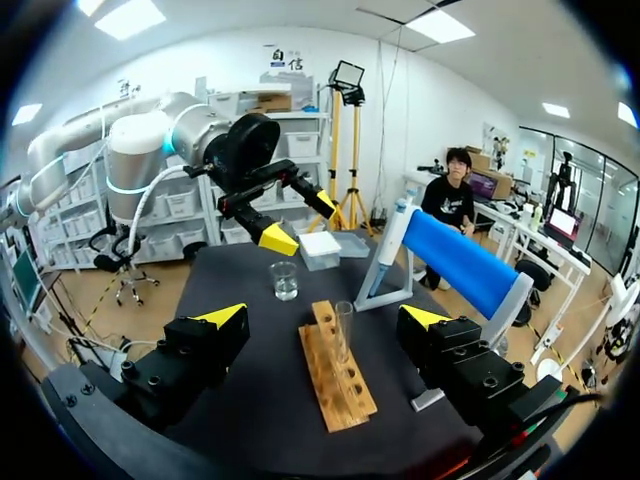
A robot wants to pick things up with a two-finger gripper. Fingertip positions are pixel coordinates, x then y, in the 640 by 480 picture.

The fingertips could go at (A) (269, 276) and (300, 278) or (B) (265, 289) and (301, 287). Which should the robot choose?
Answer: A

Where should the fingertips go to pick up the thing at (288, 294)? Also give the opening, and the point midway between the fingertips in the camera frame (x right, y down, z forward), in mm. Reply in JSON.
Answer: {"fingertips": [[267, 280], [301, 276]], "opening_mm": 86, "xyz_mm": [-100, 113, 518]}

